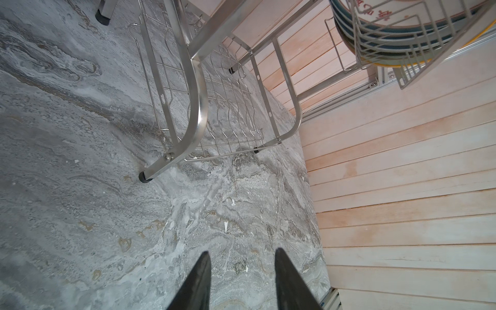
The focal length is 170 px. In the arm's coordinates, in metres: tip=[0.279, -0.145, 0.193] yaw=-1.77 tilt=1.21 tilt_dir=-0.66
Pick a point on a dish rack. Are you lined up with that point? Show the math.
Dish rack: pixel (204, 96)
Going straight down, the gripper lands at: (123, 261)
Gap right in the image ≈ -0.022 m, after correcting for the viewing angle (in raw pixels, the point is right of the landing spot)
Gap up in the image ≈ 0.119 m
Image right, in the arm's axes = (cos(yaw), sin(yaw)) = (cos(-1.77), sin(-1.77)) = (-0.198, -0.980)
Image up, in the arm's axes = (-sin(yaw), cos(yaw)) = (0.980, -0.198)
Move = gap right · image right + gap up · image up = -0.022 · (-0.198, -0.980) + 0.119 · (0.980, -0.198) = (0.121, -0.002) m
New position = tip + move = (0.279, -0.145) + (0.121, -0.002) = (0.400, -0.147) m
Distance to move = √(0.121² + (-0.002)²) = 0.121 m
Lined up (within 0.02 m)? 0.121 ≥ 0.02, so no
